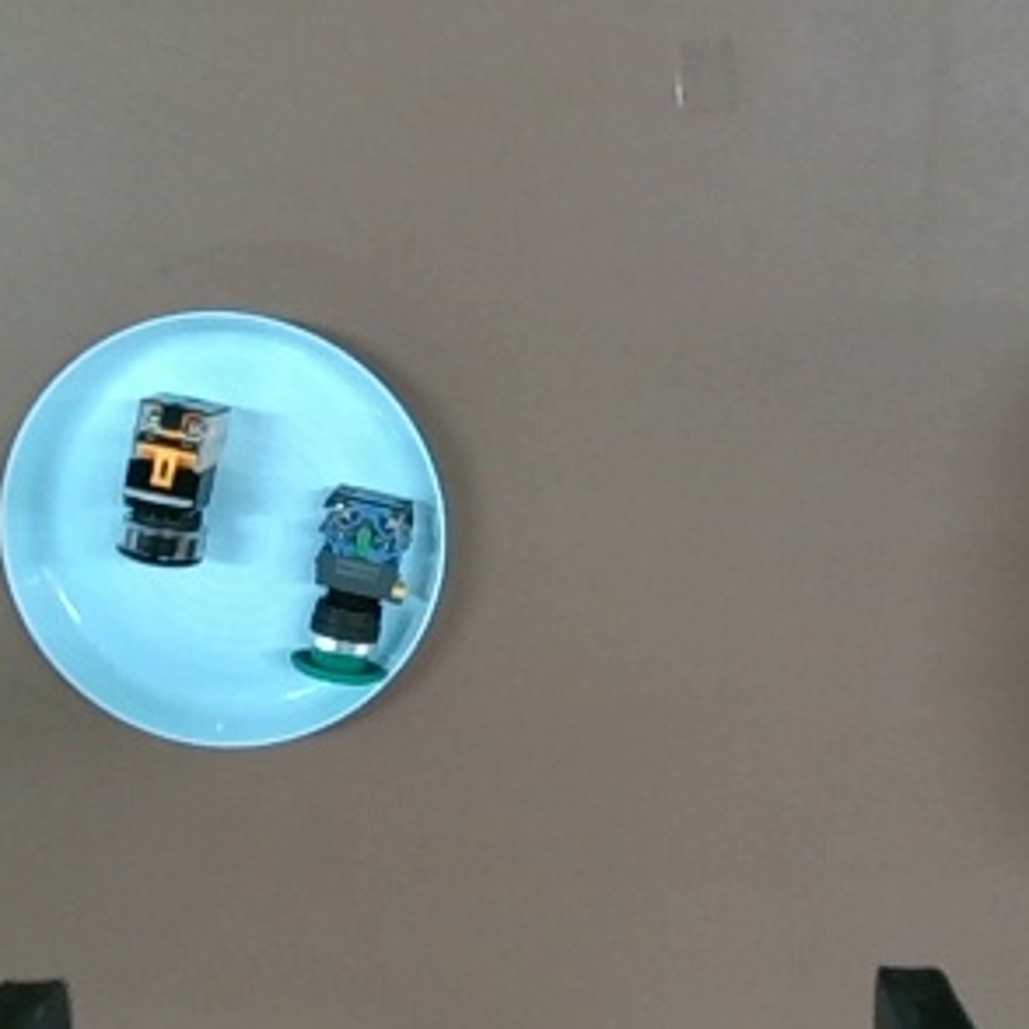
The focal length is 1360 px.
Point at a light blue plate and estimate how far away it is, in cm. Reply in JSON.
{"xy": [180, 649], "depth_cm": 57.7}
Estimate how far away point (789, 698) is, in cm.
59.3
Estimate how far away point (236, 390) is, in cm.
56.5
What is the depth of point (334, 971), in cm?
61.1
